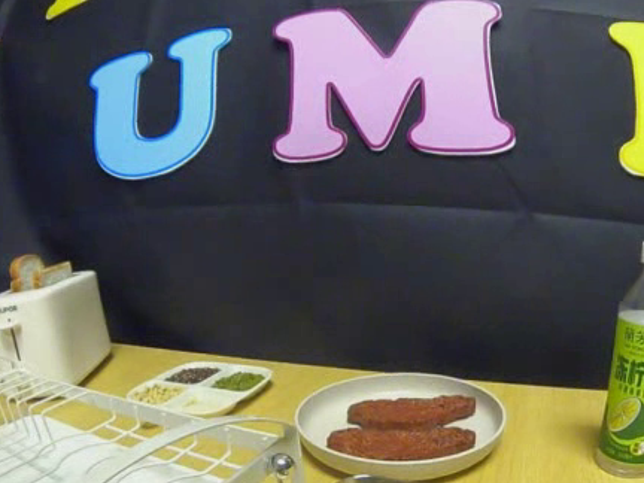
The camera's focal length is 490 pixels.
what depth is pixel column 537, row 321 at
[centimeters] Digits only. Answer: 61.4
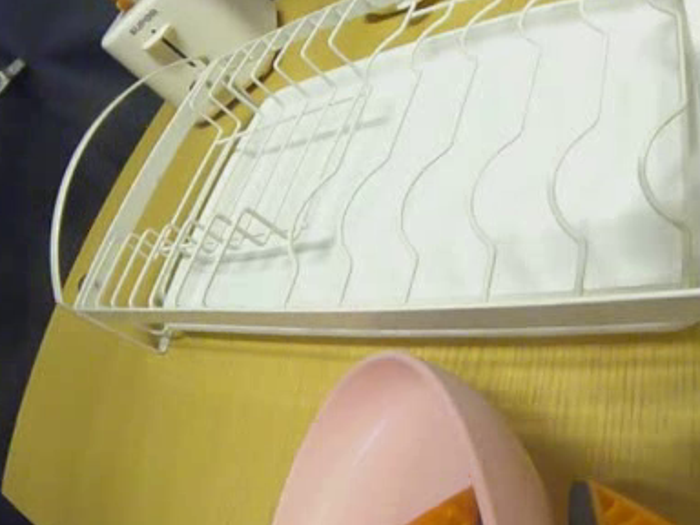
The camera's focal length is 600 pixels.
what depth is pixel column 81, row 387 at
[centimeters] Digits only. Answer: 55.3
